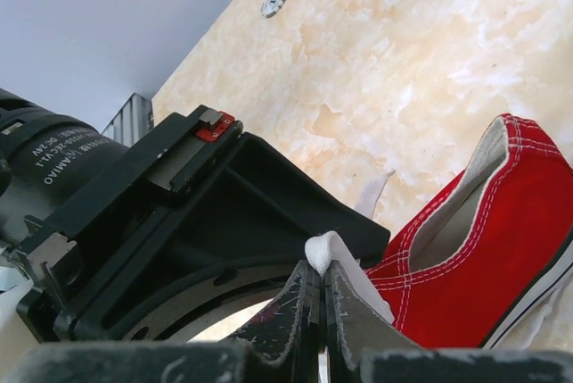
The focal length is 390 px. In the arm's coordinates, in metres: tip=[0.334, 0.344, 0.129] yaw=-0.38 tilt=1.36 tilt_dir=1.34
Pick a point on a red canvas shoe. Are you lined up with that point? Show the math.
Red canvas shoe: at (491, 247)
Where the gripper would land, going straight down: (382, 293)
Gap right in the image ≈ 0.051 m
Gap up in the image ≈ 0.014 m
Image right, in the arm's axes = (cos(yaw), sin(yaw)) = (cos(-0.38), sin(-0.38)) = (0.929, -0.371)
Image up, in the arm's axes = (-sin(yaw), cos(yaw)) = (0.371, 0.929)
Move = gap right * image right + gap up * image up = 0.051 * (0.929, -0.371) + 0.014 * (0.371, 0.929) = (0.053, -0.006) m
New position = tip + move = (0.334, 0.344) + (0.053, -0.006) = (0.387, 0.338) m
Distance to move = sqrt(0.053^2 + (-0.006)^2) = 0.053 m
Lined up (within 0.02 m)? 0.053 >= 0.02, so no
